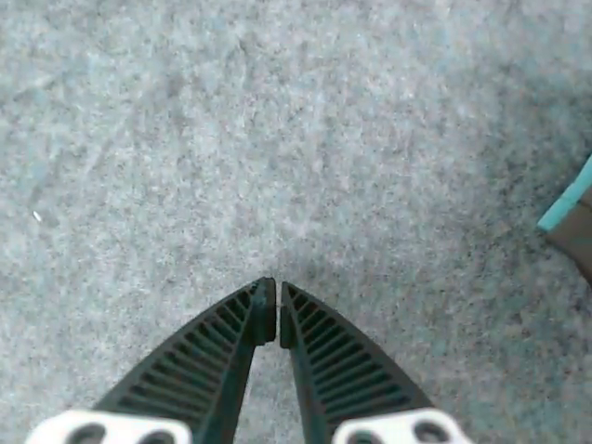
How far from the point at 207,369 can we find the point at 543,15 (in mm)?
155

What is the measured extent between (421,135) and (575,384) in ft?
0.311

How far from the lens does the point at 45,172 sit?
0.142 meters

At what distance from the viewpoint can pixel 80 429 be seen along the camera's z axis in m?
0.072

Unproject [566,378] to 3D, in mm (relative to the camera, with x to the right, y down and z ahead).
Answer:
(87, 50, 133)

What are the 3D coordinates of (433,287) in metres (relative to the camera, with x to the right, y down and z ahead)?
(0.045, 0.021, 0.136)

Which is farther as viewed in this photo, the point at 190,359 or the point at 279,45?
the point at 279,45

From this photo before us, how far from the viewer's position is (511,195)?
138 mm

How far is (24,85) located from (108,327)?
0.284 feet

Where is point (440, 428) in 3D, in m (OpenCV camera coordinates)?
(0.026, 0.037, 0.074)

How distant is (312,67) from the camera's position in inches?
5.62

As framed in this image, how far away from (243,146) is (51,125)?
65 millimetres

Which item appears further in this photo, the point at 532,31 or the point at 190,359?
the point at 532,31

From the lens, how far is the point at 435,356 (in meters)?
0.134

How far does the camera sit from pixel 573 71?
5.53 inches

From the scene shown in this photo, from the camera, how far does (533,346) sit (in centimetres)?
13.4

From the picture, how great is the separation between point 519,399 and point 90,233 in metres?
0.149

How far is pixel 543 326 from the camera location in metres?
0.134

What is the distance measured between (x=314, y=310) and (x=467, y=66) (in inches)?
3.85

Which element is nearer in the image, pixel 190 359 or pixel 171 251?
pixel 190 359

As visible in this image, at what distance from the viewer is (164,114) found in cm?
14.3
